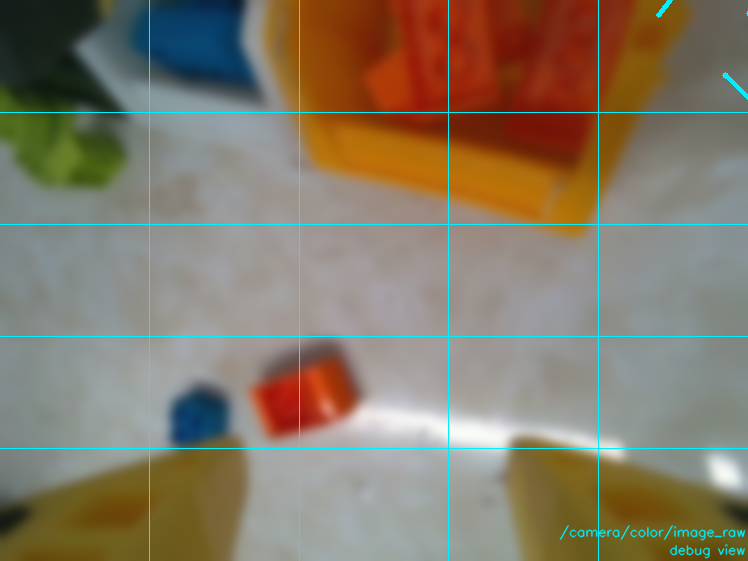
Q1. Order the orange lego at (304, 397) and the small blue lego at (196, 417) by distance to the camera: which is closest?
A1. The orange lego

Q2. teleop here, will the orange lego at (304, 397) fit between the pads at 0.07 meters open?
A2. Yes

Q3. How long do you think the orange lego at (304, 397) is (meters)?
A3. 0.058 meters

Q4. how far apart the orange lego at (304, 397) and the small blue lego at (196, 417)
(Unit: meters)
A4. 0.088 meters

